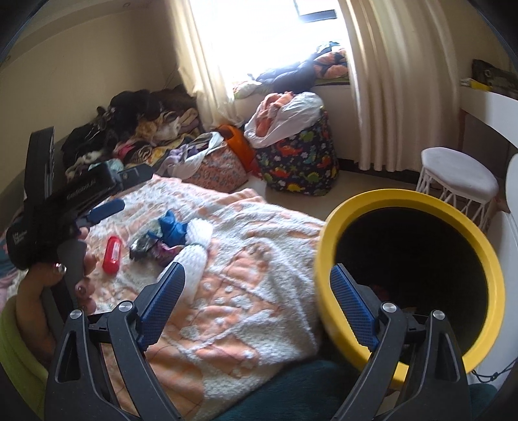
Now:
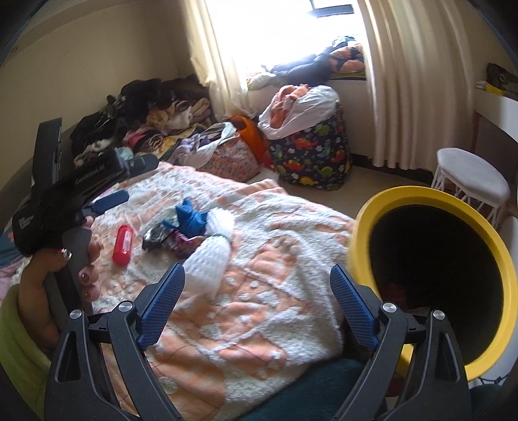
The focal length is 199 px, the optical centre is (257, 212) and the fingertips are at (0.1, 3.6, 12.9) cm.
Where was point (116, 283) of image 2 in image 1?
[106, 290]
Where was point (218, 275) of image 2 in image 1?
[194, 281]
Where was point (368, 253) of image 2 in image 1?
[335, 257]
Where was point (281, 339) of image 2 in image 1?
[253, 340]
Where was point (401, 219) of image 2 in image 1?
[377, 222]
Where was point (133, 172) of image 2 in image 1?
[126, 185]
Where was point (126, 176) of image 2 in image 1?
[119, 189]
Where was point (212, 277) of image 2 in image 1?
[189, 283]
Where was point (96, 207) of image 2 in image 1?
[91, 216]
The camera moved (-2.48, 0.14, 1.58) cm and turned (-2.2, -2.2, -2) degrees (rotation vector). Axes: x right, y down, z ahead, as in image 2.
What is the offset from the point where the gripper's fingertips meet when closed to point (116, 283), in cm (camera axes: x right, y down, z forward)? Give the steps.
Same point in image 1: (106, 290)
Lens distortion: too large to triangulate
Estimated depth: about 24.0 cm
Right of the camera: about -22.1 cm
Down from the camera: about 11.1 cm
Offset = (right, down, depth) - fingertips = (-22.1, 11.1, 24.0) - (0.1, 3.6, 12.9) = (-22.2, 7.5, 11.1) cm
Between the fingers? no
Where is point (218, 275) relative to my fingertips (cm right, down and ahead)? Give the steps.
Same point in image 1: (194, 281)
Lens distortion: too large to triangulate
Estimated depth: about 20.0 cm
Right of the camera: about -4.1 cm
Down from the camera: about 6.6 cm
Offset = (right, down, depth) - fingertips = (-4.1, 6.6, 20.0) - (0.1, 3.6, 12.9) = (-4.2, 3.0, 7.1) cm
Between the fingers? no
